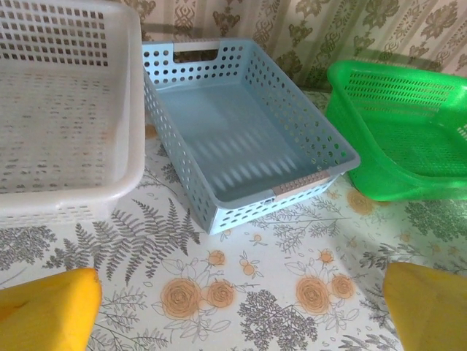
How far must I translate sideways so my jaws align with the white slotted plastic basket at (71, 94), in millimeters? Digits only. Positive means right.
-248
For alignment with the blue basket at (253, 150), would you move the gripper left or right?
right
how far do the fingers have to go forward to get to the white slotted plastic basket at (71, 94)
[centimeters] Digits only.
36.1
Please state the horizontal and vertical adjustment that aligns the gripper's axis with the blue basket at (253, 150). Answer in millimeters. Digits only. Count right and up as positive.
[24, -84]
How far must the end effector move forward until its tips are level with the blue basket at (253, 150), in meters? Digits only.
0.341
